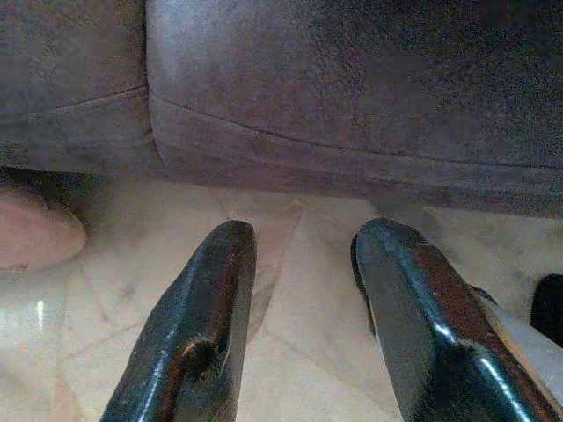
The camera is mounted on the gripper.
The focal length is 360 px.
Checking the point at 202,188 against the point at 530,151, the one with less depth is the point at 530,151.
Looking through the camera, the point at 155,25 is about 0.27 m away.
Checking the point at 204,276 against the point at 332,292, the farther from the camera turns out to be the point at 332,292.
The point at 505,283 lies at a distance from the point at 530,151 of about 0.47 m.
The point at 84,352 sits 0.71 m from the camera.
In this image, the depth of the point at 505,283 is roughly 0.62 m.
